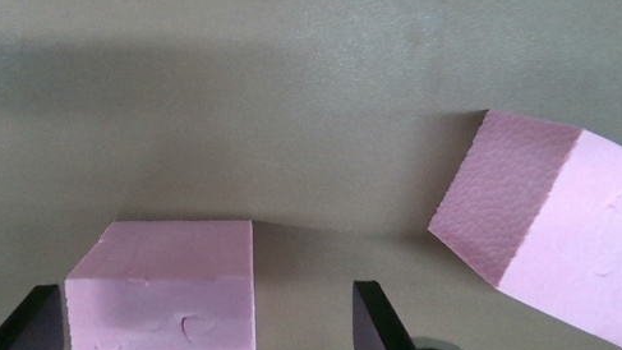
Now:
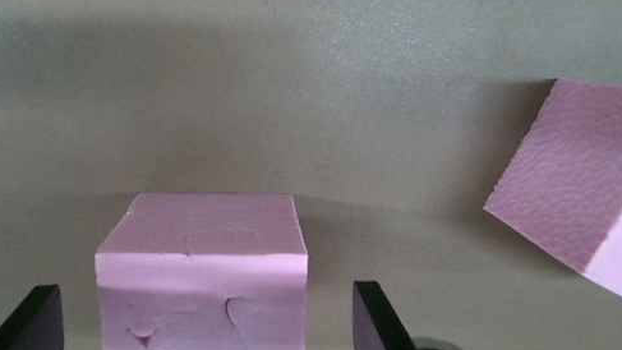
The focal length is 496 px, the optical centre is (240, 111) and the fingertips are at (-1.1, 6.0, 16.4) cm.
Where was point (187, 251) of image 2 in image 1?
[147, 275]
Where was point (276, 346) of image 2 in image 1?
out of view
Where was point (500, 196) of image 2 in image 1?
[440, 217]
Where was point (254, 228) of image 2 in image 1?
[211, 253]
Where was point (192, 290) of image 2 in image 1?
[151, 310]
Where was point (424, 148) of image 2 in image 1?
[371, 176]
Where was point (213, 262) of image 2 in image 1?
[170, 285]
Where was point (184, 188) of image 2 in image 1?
[155, 211]
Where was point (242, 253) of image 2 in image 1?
[196, 277]
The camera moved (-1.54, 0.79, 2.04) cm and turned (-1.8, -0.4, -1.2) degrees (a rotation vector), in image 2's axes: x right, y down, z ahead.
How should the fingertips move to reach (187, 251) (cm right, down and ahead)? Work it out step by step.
In image 1: (147, 275)
Lens distortion: small
Without the rotation = (147, 275) rotated by (1.8, 0.4, 1.2) degrees = (148, 256)
Disparity in x = 148 − 187 = -39 px
Pixels from centre = 148 − 240 = -92 px
Depth = (focal length × move right − pixels from centre × move ahead) / disparity = (496 × (-1.54) − (-92) × 2.04) / (-39) = (-763.84 − (-187.68)) / (-39) = -576.16 / (-39) = 14.8 cm
Right of the camera = (x − centre x) × depth / focal length = (187 − 240) × 14.8 / 496 = -1.6 cm
Down from the camera = (y − centre y) × depth / focal length = (251 − 111) × 14.8 / 496 = 4.2 cm
Offset = (right, down, depth) − fingertips = (-1.6, 4.2, 14.8) − (-1.1, 6.0, 16.4) = (-0.5, -1.8, -1.6) cm
Between the fingers? no
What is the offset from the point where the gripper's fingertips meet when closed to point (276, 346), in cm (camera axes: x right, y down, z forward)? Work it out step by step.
In image 1: out of view, so can't triangulate
Depth by eye ≈ 14.8 cm
Right of the camera = (x − centre x) × depth / focal length = (276 − 240) × 14.8 / 496 = 1.1 cm
Down from the camera = (y − centre y) × depth / focal length = (346 − 111) × 14.8 / 496 = 7.0 cm
Offset = (right, down, depth) − fingertips = (1.1, 7.0, 14.8) − (-1.1, 6.0, 16.4) = (2.2, 1.0, -1.6) cm
Between the fingers? maybe
